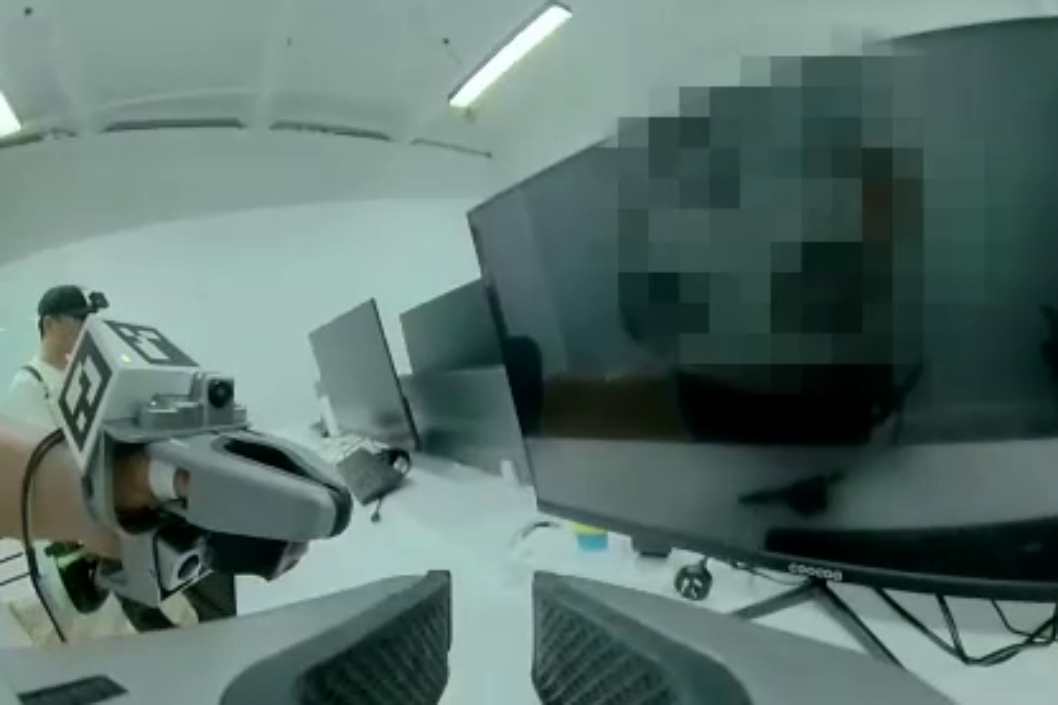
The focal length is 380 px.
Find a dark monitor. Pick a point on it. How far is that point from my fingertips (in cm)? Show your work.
Where the fingertips would meet: pixel (464, 567), depth ≈ 10.7 cm
Dark monitor: pixel (349, 344), depth ≈ 100.7 cm
Ahead = object depth − fingertip depth = 100.7 − 10.7 = 90.0 cm
Right of the fingertips ≈ -37.0 cm
Down from the fingertips ≈ -16.6 cm
Straight-line distance = √(ahead² + right² + down²) = √(90.0² + (-37.0)² + (-16.6)²) = 98.7 cm
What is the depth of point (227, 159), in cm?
273.0
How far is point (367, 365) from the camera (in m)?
0.950
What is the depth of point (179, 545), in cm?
17.7
